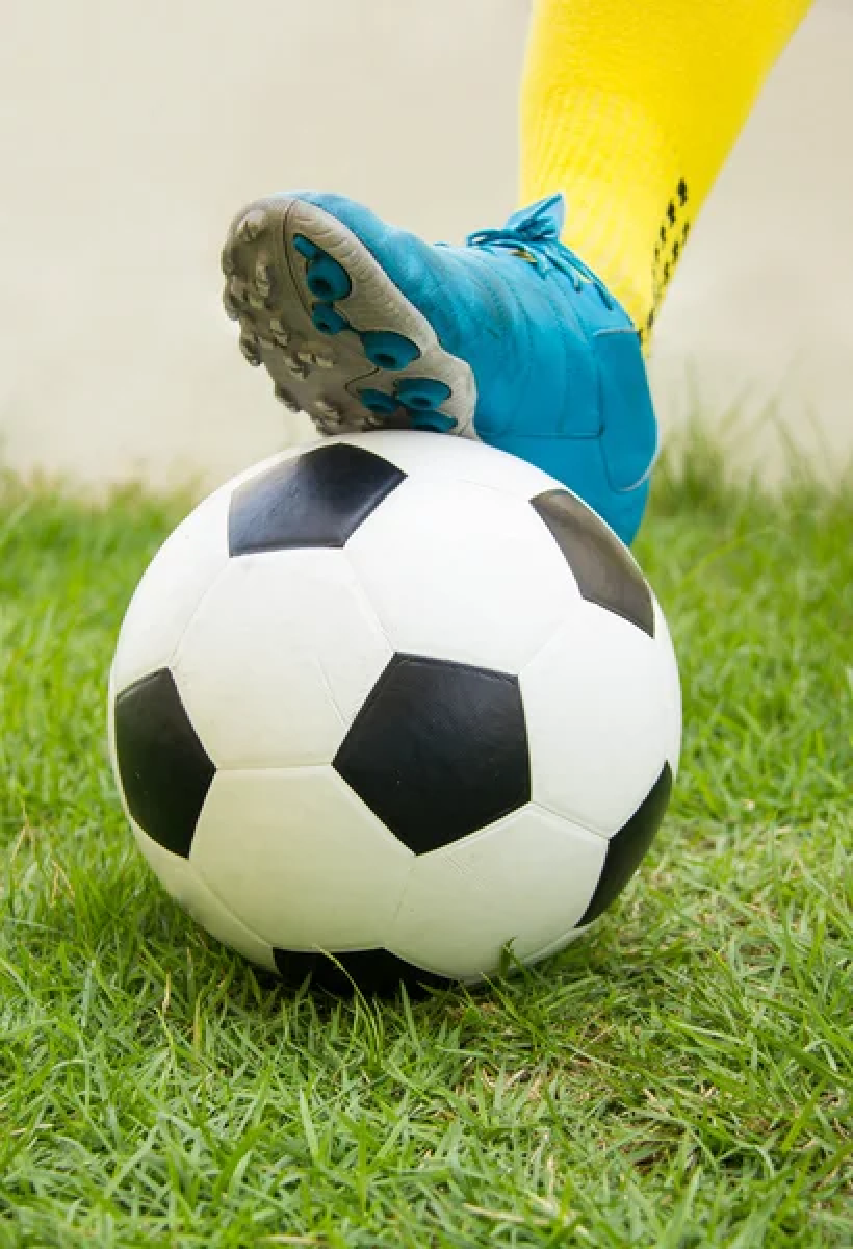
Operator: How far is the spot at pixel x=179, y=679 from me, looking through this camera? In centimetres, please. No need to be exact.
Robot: approximately 77 centimeters
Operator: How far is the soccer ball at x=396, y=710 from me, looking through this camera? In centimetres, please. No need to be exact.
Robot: approximately 74 centimeters
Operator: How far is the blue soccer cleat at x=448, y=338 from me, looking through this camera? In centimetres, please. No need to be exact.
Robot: approximately 79 centimeters
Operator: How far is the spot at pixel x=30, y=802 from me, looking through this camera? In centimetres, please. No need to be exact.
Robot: approximately 99 centimeters
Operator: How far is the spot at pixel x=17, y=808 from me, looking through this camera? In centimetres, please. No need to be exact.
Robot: approximately 99 centimeters
